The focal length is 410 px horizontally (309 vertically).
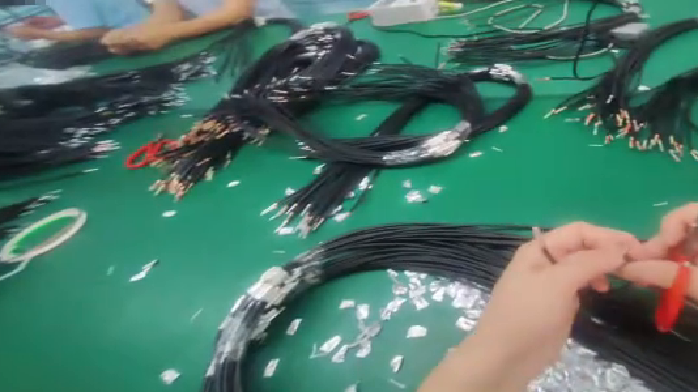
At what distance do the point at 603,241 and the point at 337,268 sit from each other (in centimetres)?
29.7

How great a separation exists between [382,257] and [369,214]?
3.61 inches

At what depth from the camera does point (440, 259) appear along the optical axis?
42.9cm

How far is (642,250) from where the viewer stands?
22.2 centimetres

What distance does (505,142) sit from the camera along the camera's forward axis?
1.671ft

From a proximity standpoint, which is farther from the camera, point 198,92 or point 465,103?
point 198,92

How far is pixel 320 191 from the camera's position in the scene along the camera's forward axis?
1.959 ft

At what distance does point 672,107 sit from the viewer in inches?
16.16

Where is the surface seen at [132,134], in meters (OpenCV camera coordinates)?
(-0.396, -0.170, 0.988)

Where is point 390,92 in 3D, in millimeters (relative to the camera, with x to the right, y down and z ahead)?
(65, -242, 729)

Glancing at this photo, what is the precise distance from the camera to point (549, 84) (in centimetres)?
56.3

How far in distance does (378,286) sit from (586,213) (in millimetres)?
235

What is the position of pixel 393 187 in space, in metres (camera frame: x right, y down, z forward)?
(0.054, -0.014, 0.545)

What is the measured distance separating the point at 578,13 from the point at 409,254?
73.3cm

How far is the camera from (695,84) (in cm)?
41.0

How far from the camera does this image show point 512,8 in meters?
0.819

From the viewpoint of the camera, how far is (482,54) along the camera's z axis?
67.9 centimetres

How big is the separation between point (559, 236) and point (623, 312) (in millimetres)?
148

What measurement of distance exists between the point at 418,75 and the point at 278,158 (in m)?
0.298
